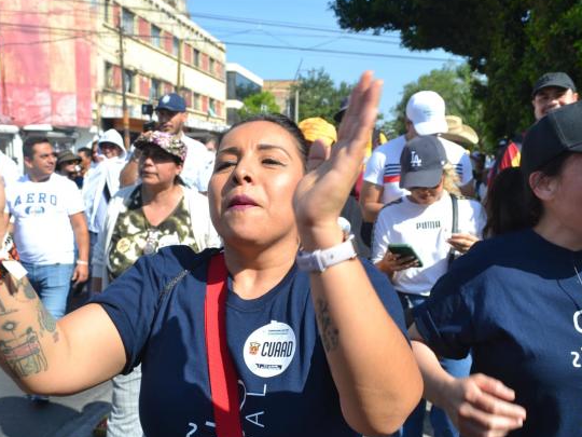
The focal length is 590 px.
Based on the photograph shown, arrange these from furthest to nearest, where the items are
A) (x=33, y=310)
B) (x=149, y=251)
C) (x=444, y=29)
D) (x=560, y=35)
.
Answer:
1. (x=444, y=29)
2. (x=560, y=35)
3. (x=149, y=251)
4. (x=33, y=310)

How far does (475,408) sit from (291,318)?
564mm

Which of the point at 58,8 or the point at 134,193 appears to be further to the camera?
the point at 58,8

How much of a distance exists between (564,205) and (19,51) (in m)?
32.0

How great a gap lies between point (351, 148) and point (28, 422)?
4.17m

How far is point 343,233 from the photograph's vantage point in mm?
1218

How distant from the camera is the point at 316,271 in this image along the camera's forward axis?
1197mm

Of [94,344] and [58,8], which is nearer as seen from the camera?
[94,344]

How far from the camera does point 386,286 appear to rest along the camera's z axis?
1.52 m

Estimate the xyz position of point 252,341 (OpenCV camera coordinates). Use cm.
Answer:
(-10, 32, 154)

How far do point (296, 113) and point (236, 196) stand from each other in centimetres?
4322

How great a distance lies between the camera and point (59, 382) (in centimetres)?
144

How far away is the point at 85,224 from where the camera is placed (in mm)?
5259

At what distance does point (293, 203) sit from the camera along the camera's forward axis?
1.24 meters

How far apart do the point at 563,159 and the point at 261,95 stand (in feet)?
222

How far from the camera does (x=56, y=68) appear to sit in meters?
31.4

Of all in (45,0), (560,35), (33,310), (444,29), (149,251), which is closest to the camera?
(33,310)

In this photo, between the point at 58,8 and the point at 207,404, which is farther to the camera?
the point at 58,8

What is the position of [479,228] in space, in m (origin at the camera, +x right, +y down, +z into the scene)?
(1.06, 0.06, 3.37)

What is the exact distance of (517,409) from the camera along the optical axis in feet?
5.17

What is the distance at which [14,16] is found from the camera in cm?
2916

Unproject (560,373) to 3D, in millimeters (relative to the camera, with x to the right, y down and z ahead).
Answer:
(757, 436, 1665)

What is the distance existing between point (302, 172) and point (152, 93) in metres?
42.3
